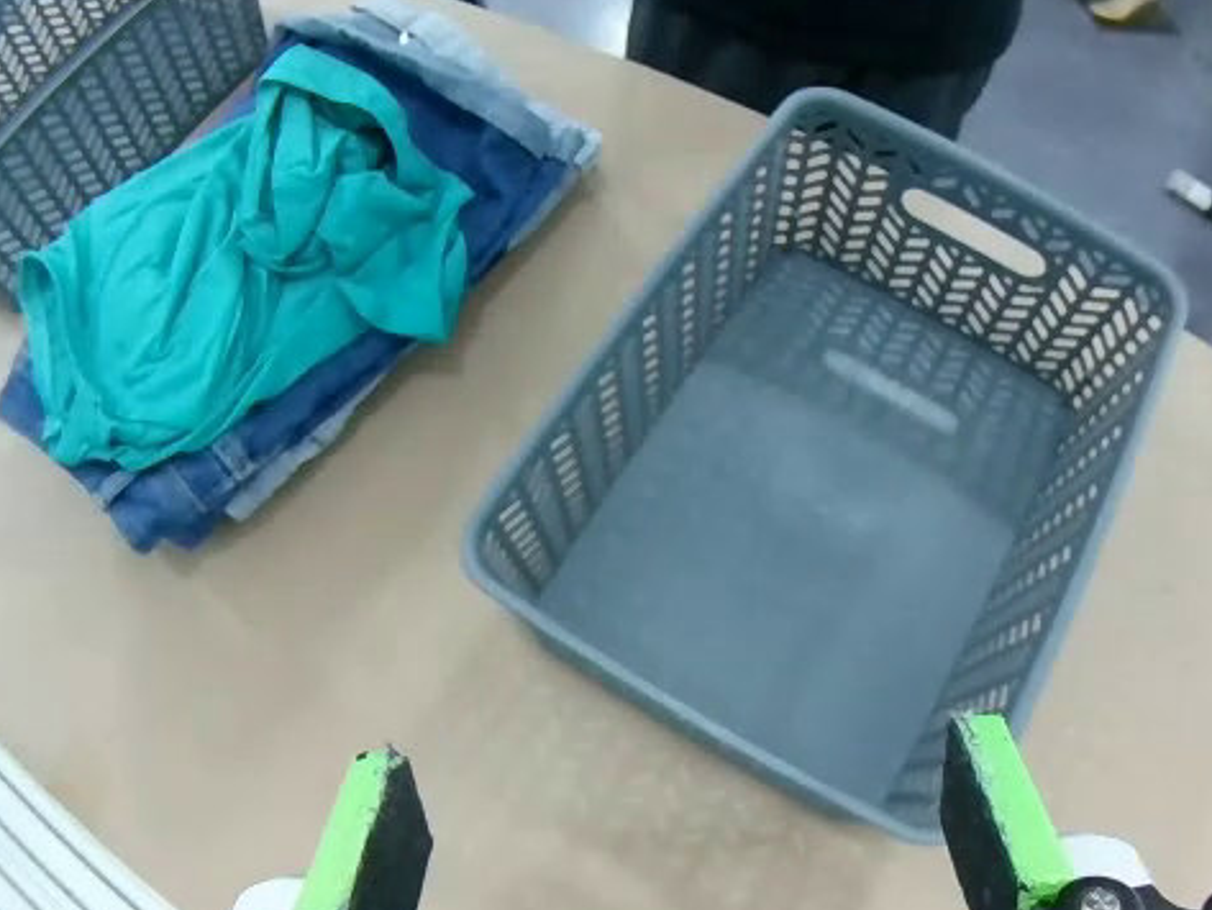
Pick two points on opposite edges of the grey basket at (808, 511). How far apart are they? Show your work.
Physical span ≈ 22.0 cm
Edges: (619, 323), (1079, 586)
Apparent span = sqrt((1079 - 619)^2 + (586 - 323)^2) = 530 px
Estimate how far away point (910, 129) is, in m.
0.436
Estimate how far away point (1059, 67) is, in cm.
188.3
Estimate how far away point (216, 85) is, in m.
0.555
